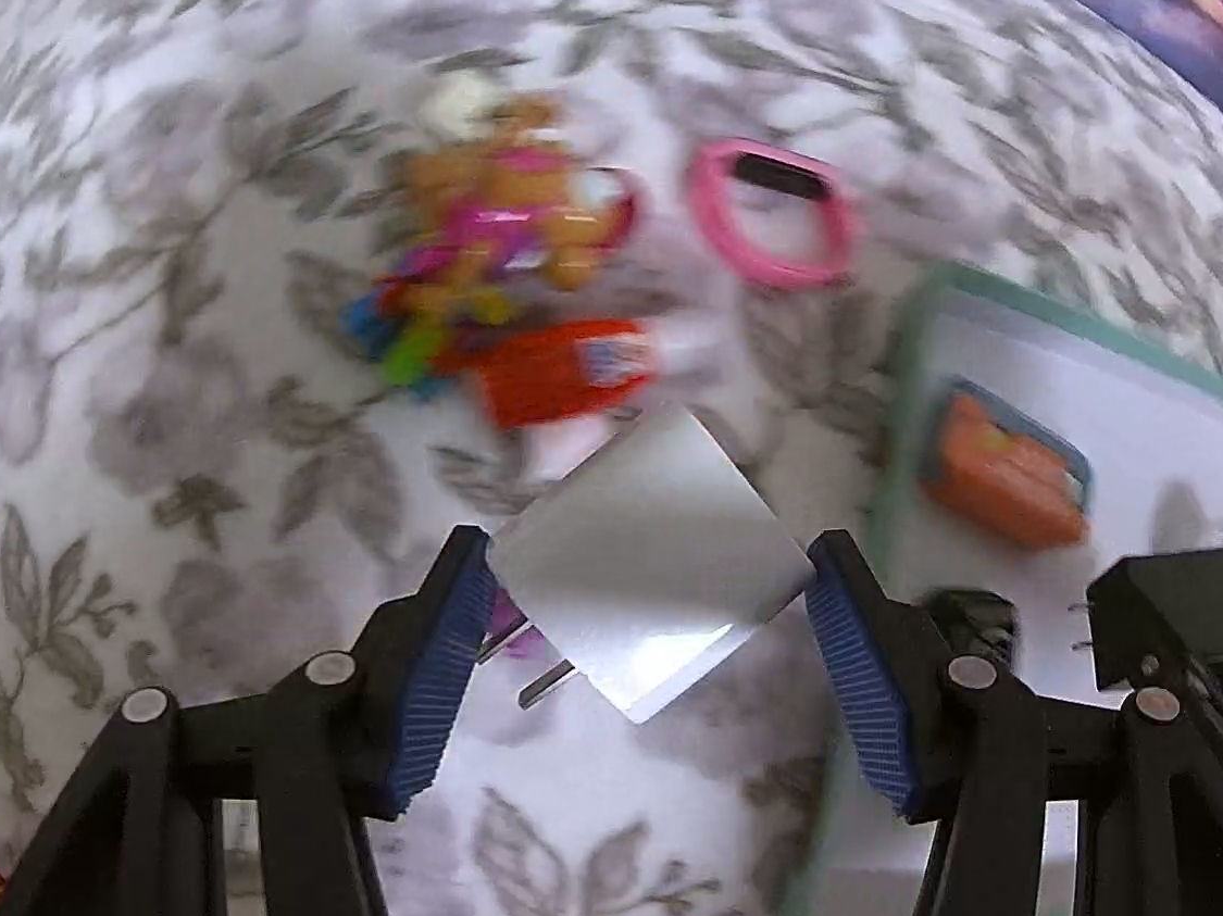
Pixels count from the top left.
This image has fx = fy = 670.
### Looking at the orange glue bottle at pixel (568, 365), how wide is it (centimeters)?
About 2.7 centimeters, judging by the image.

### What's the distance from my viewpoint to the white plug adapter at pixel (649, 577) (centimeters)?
Roughly 9.9 centimeters from the viewpoint.

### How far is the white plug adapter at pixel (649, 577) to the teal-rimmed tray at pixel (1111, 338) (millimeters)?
About 223 millimeters.

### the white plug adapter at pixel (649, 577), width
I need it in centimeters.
Probably around 4.0 centimeters.

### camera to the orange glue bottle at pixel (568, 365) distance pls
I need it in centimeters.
The camera is 19.0 centimeters from the orange glue bottle at pixel (568, 365).

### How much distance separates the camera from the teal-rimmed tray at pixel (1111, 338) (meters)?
The camera is 0.217 meters from the teal-rimmed tray at pixel (1111, 338).

